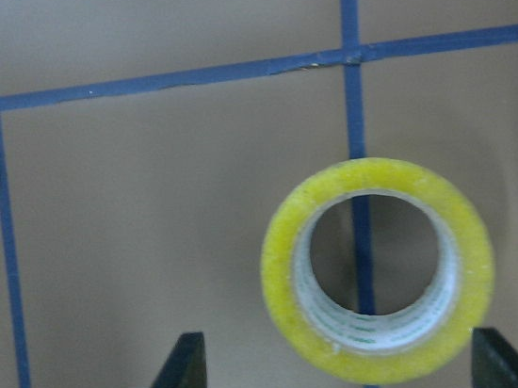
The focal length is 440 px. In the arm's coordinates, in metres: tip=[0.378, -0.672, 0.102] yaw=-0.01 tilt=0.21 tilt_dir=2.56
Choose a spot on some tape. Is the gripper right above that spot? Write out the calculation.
Tape: pixel (398, 347)
Going straight down, the gripper lands at: (353, 284)
Error right in the picture ~ 0.024 m
Error up in the picture ~ -0.021 m
Picture right, in the arm's axes = (cos(yaw), sin(yaw)) = (cos(-0.01), sin(-0.01)) = (1.000, -0.010)
Picture up, in the arm's axes = (-sin(yaw), cos(yaw)) = (0.010, 1.000)
Move = error right * picture right + error up * picture up = 0.024 * (1.000, -0.010) + (-0.021) * (0.010, 1.000) = (0.024, -0.021) m
New position = tip + move = (0.378, -0.672) + (0.024, -0.021) = (0.402, -0.693) m
Length of the move = sqrt(0.024**2 + (-0.021)**2) = 0.032 m
Lined up (within 0.02 m)? 0.032 >= 0.02, so no
